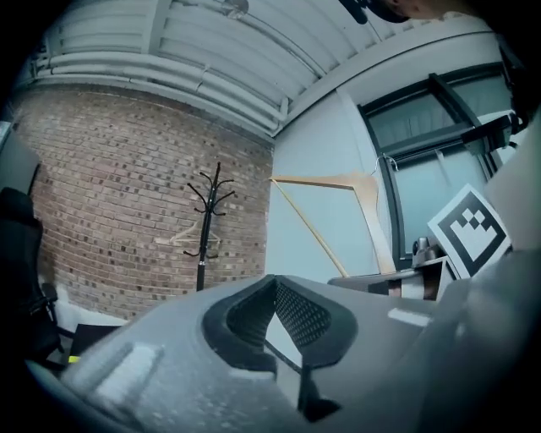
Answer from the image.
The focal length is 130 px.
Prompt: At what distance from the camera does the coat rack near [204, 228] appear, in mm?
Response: 836 mm

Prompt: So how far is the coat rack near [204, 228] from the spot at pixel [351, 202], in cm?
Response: 101.5 cm

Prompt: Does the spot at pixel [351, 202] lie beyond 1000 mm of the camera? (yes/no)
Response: no

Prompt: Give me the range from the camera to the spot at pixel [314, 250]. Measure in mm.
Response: 907 mm

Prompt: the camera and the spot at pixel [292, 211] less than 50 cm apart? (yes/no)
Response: no

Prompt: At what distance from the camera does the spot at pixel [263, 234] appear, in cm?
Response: 137.4 cm

